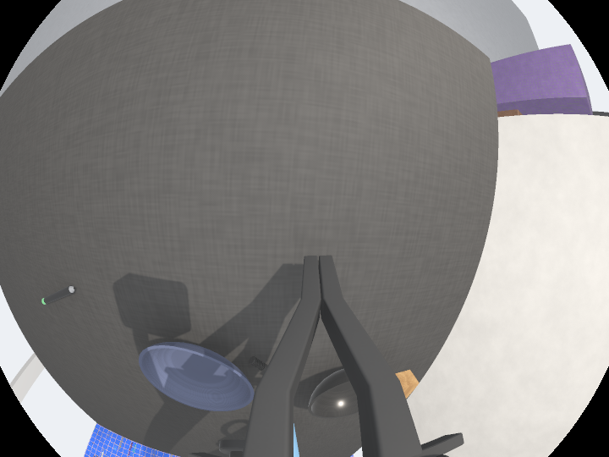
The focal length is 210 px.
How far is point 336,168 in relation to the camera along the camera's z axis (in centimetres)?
12.5

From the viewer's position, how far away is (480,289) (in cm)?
32.6

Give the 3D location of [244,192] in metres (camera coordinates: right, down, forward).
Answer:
(-0.036, -0.022, 0.121)

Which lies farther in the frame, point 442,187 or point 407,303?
point 407,303

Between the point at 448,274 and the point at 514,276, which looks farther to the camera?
the point at 514,276

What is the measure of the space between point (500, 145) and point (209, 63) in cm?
50.3

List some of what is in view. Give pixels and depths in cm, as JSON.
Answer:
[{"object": "bowl", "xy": [195, 377], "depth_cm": 15.2}]

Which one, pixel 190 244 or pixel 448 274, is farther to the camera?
pixel 448 274

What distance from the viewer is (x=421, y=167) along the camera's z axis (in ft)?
0.44

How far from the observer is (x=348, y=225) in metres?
0.14

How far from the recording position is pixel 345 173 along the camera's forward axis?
0.416ft

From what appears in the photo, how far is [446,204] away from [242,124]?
16.5 cm

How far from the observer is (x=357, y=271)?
14.7 cm

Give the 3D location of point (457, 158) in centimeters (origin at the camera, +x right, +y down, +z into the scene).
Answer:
(13.0, -5.9, 13.7)

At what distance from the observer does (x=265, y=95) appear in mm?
106

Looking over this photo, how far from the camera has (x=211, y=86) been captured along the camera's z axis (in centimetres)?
9.9

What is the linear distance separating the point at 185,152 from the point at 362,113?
115 millimetres

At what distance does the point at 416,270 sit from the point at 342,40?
0.19m
